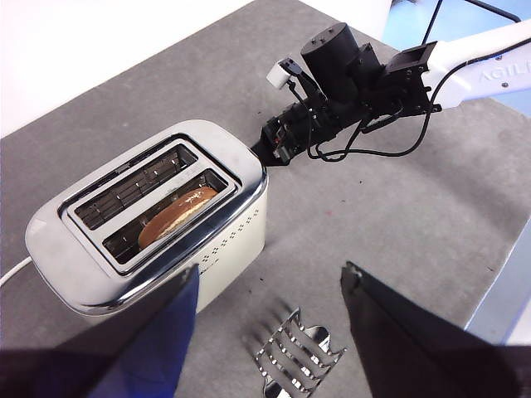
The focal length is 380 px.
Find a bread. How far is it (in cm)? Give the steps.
Pixel: (164, 223)
Edges: (139, 242), (210, 188)
Apparent size = sqrt((210 - 139)^2 + (242 - 188)^2) = 89 px
Physical size: about 9.7 cm
Depth = focal length * physical size / apparent size = 380 * 9.7 / 89 = 41.4 cm
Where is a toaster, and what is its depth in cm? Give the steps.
Pixel: (81, 235)
Edges: (59, 297), (263, 167)
Apparent size = sqrt((263 - 59)^2 + (297 - 167)^2) = 242 px
Physical size: about 24.5 cm
Depth = focal length * physical size / apparent size = 380 * 24.5 / 242 = 38.5 cm
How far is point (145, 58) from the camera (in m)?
0.830
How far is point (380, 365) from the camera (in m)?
0.100
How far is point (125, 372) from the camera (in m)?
0.079
